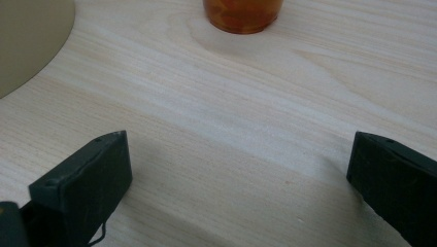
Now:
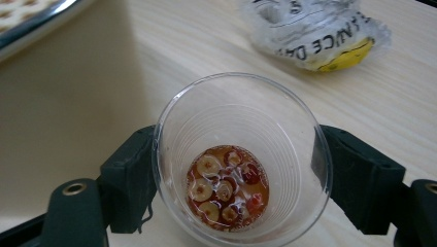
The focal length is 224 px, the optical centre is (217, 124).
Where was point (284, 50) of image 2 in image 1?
out of view
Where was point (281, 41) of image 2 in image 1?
out of view
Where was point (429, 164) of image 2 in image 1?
out of view
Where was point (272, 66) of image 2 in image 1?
out of view
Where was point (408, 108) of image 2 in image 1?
out of view
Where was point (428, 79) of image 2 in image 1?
out of view
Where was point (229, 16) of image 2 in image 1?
out of view
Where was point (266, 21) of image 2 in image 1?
out of view
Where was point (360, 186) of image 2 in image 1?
on the gripper
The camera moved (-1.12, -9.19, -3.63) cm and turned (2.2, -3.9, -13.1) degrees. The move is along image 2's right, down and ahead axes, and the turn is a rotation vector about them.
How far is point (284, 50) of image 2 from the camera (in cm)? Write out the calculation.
Same point in image 1: out of view, so can't triangulate
Estimated depth ≈ 19.8 cm
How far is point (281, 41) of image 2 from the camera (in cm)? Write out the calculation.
Same point in image 1: out of view, so can't triangulate
Estimated depth ≈ 19.2 cm
